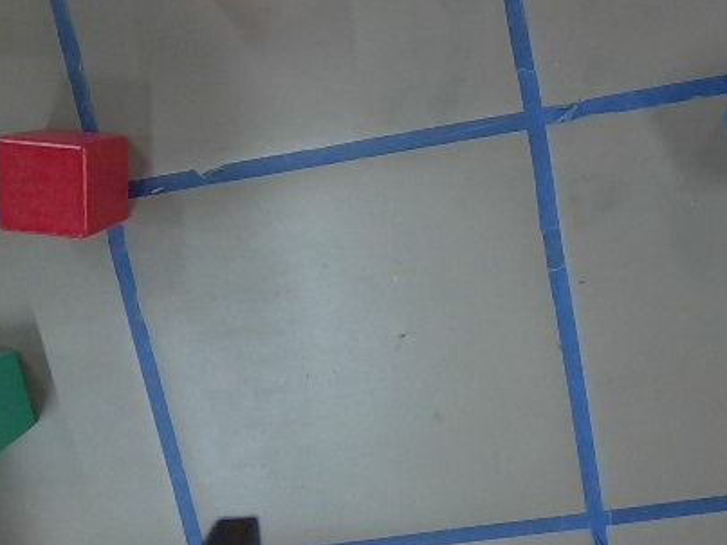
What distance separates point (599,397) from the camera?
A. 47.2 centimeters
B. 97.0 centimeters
A
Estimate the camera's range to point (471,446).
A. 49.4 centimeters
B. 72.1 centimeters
A
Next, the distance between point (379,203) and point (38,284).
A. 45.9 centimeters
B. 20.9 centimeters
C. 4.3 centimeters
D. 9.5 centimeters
B
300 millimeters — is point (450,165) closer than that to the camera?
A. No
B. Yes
A
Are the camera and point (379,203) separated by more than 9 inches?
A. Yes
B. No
A
